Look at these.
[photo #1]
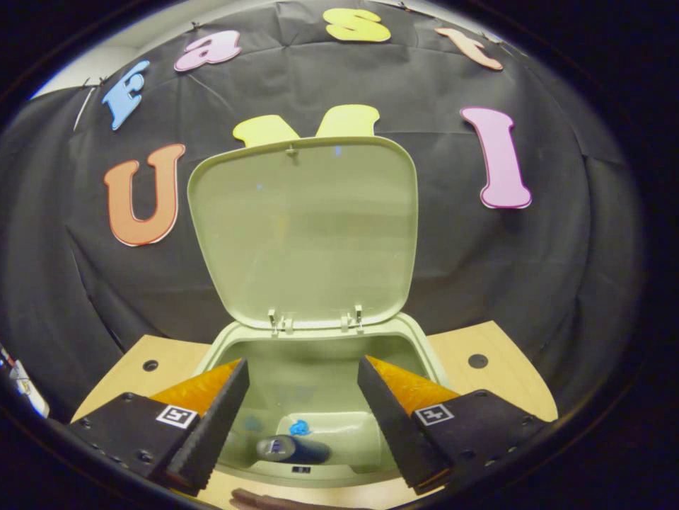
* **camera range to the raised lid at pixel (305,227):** 185 millimeters
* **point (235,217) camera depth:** 171 millimeters
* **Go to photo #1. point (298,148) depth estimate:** 154 millimeters
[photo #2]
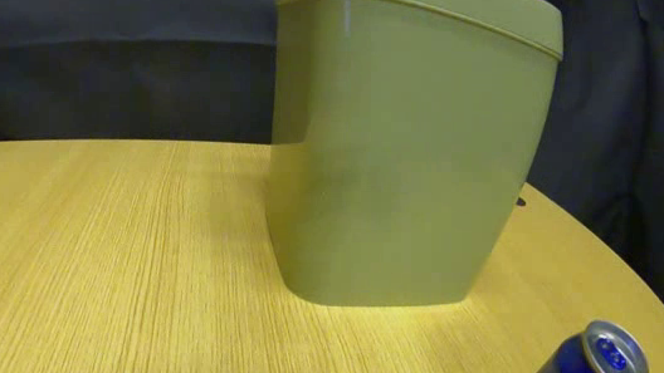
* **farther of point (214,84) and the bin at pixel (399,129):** point (214,84)
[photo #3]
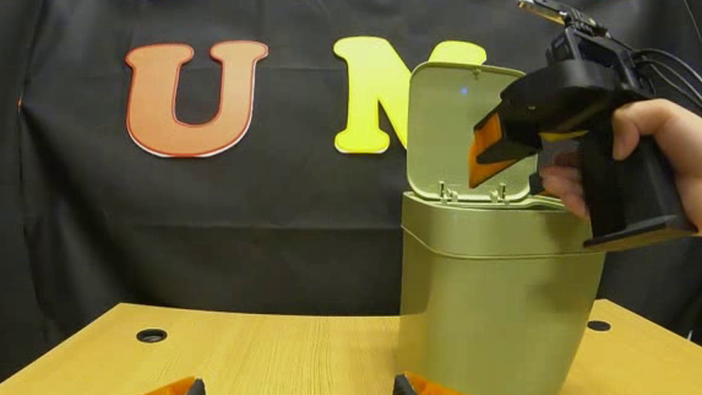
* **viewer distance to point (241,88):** 744 millimeters
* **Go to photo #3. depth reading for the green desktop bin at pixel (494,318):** 308 millimeters
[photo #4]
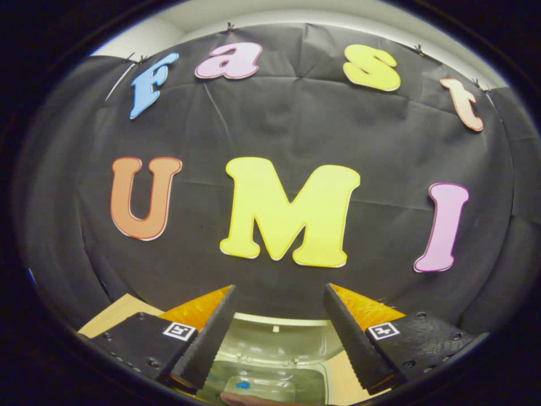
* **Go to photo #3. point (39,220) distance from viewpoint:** 633 millimeters
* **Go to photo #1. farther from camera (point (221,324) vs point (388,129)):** point (221,324)
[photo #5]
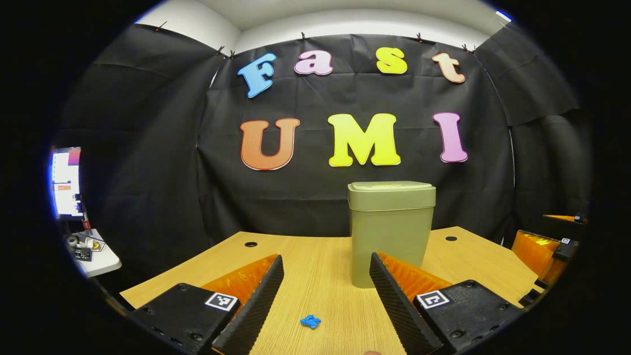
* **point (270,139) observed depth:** 842 millimeters
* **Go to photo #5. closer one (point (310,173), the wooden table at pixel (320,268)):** the wooden table at pixel (320,268)
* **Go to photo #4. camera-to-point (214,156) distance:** 473 millimeters
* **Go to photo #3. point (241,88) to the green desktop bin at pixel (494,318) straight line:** 666 millimeters
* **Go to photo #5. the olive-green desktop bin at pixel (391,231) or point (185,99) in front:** the olive-green desktop bin at pixel (391,231)
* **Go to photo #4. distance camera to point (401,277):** 381 millimeters
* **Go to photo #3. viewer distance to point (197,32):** 730 millimeters
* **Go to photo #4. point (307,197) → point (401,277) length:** 401 millimeters
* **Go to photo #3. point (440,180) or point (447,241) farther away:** point (440,180)
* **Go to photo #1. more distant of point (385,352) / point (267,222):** point (385,352)
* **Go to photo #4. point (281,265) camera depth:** 473 millimeters
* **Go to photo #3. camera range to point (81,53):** 653 millimeters
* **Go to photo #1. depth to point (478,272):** 527 millimeters
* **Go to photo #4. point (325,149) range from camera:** 428 millimeters
